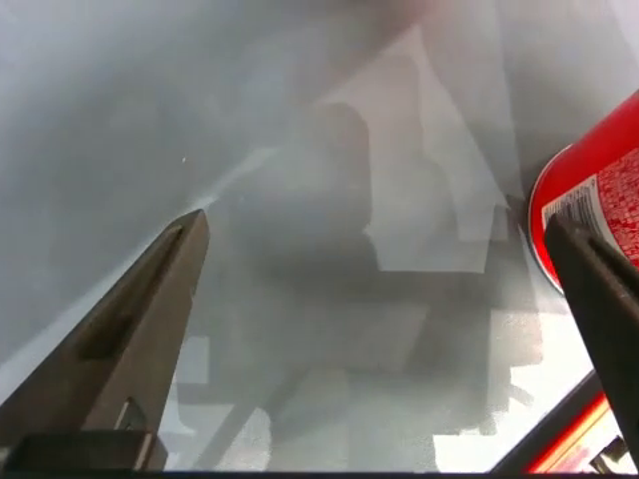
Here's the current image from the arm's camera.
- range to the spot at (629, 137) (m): 0.11
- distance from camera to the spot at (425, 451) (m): 0.14
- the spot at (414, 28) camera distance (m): 0.18
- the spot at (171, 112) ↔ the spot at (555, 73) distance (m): 0.16
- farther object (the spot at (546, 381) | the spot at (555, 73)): spot at (555, 73)
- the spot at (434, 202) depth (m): 0.16
